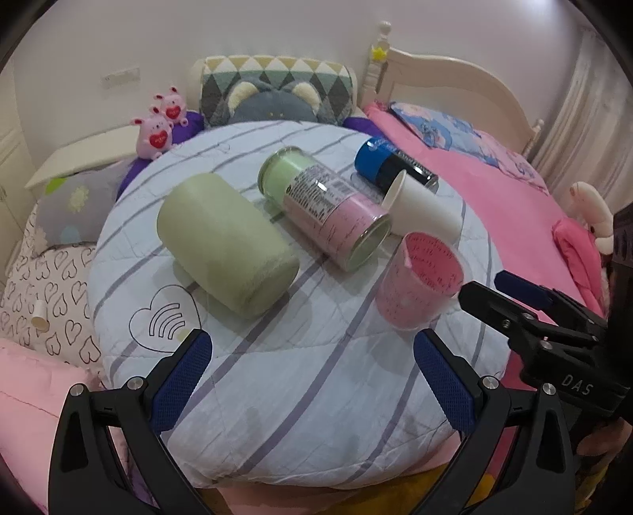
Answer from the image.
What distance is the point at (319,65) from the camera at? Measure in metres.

0.843 metres.

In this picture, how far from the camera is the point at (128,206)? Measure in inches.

9.3 inches.

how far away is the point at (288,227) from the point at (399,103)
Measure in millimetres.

1221 millimetres.

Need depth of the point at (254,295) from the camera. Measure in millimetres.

150 millimetres.

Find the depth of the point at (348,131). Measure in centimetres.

45.2 centimetres.

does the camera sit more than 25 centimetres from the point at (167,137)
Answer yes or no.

Yes.

